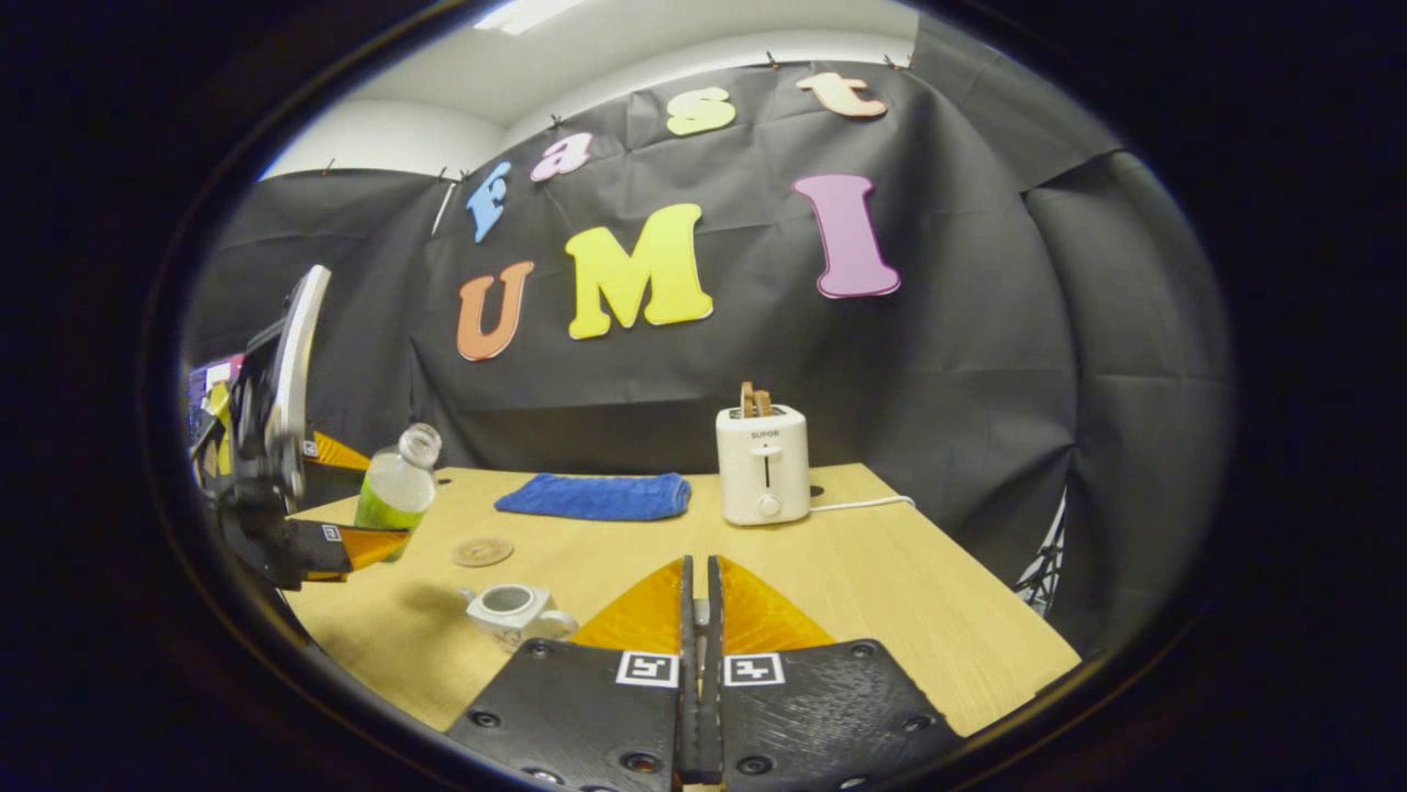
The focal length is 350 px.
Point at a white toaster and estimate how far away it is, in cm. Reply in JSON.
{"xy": [764, 465], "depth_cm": 44.6}
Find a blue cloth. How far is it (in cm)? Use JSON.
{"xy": [584, 498], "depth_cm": 56.8}
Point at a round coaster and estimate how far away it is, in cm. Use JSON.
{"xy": [486, 551], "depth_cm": 36.8}
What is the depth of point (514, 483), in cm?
70.2
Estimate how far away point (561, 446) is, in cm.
78.0
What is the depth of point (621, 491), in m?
0.60
